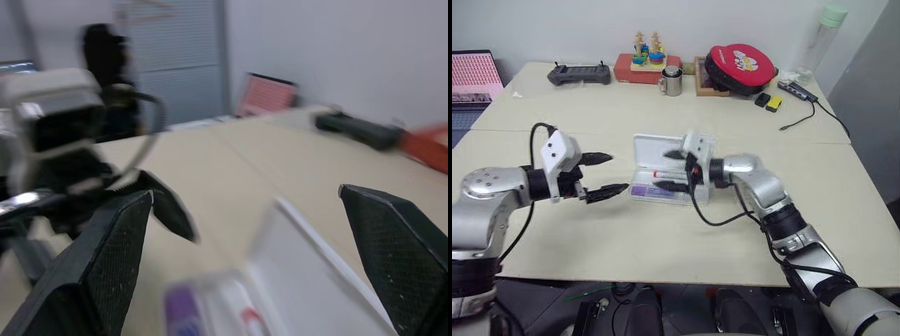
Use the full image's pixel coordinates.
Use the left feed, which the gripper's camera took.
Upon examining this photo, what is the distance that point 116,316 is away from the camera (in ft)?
0.225

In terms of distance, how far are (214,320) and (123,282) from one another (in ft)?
0.825

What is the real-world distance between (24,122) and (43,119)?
1.1 centimetres

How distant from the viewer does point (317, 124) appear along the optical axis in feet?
2.668

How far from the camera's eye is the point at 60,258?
62 mm

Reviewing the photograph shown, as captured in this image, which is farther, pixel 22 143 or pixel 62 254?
pixel 22 143

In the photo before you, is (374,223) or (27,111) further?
(27,111)

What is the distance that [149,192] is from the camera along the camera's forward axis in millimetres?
100

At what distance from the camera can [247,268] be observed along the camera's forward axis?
0.345 meters

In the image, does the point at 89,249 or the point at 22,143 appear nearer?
the point at 89,249

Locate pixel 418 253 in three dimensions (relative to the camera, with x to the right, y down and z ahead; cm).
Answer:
(4.5, 1.9, 6.2)

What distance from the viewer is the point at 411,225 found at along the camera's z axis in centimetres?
6.6

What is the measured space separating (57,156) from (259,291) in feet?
0.825

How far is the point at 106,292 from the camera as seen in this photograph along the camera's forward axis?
0.209 ft

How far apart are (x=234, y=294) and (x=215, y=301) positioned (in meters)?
0.024

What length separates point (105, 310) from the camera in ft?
0.208

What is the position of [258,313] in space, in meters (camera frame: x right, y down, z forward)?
(0.039, 0.154, 0.292)
